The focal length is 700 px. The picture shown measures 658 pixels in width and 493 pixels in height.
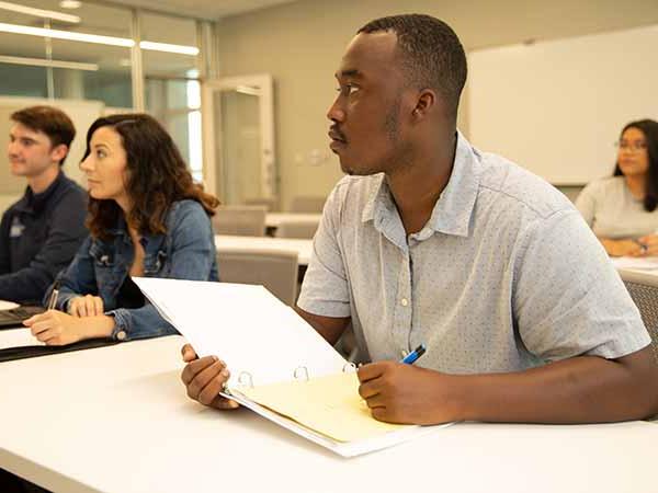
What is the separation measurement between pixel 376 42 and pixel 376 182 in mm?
295

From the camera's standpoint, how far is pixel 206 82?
8344 mm

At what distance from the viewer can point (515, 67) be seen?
20.5ft

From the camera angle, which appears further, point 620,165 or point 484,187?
point 620,165

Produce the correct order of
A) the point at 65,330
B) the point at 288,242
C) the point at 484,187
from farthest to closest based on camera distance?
the point at 288,242 > the point at 65,330 > the point at 484,187

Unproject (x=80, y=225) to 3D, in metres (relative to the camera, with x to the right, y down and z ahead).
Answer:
(-0.97, -0.08, 2.75)

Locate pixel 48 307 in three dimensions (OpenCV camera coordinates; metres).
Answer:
(-0.80, 0.17, 2.01)

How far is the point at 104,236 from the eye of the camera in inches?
84.2

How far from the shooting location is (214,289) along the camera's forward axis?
4.17 ft

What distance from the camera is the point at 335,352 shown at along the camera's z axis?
1.26 m

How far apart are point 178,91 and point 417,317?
24.8ft

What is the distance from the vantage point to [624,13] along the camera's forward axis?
5672 mm

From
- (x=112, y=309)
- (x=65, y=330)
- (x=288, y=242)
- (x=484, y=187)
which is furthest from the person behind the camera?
(x=288, y=242)

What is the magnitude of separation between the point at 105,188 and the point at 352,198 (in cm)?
98

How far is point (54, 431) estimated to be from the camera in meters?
1.02

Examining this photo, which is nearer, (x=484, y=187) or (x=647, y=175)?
(x=484, y=187)

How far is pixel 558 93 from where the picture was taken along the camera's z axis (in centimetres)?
605

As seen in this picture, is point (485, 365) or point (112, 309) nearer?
point (485, 365)

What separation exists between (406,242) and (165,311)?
0.44 metres

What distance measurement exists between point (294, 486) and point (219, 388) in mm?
291

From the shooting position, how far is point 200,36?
8.41 meters

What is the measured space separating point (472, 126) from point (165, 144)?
16.0 feet

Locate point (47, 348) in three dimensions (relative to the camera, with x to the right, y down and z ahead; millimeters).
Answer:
(-616, 225, 1538)
